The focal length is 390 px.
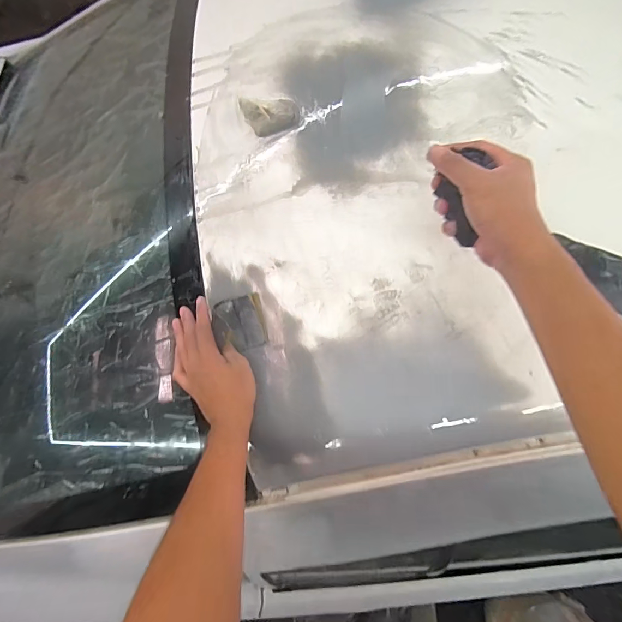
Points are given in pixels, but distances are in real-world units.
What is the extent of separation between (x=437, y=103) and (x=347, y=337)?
1.091ft

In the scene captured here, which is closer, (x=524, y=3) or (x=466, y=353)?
(x=466, y=353)

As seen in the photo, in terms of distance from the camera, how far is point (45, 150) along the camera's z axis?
0.755 meters

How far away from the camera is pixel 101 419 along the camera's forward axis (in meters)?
0.583

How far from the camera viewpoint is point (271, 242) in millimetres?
530

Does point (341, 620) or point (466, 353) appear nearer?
point (466, 353)

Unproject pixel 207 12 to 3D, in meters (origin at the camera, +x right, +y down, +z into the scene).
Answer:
(-0.175, -0.502, 0.659)

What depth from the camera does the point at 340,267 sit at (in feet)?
1.641

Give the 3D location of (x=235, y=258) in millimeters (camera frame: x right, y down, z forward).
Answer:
(-105, -72, 542)

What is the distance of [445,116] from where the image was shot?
1.685 feet

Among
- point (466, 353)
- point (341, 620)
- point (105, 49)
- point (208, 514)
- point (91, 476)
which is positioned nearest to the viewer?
point (208, 514)

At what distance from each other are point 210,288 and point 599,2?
65.5 cm

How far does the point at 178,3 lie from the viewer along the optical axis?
0.715 meters

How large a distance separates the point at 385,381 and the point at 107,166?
1.899 feet

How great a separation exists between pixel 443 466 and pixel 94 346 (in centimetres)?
52.8

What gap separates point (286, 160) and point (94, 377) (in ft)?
1.413

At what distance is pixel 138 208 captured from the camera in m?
0.623

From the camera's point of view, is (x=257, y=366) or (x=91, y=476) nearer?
(x=257, y=366)

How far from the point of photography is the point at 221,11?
644 mm

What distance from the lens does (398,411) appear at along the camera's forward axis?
478 mm

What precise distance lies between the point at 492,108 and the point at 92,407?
0.701 metres

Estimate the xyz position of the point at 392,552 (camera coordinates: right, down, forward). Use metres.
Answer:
(0.104, 0.308, 0.500)

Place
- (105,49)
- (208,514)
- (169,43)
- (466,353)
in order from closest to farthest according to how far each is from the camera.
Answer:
(208,514), (466,353), (169,43), (105,49)
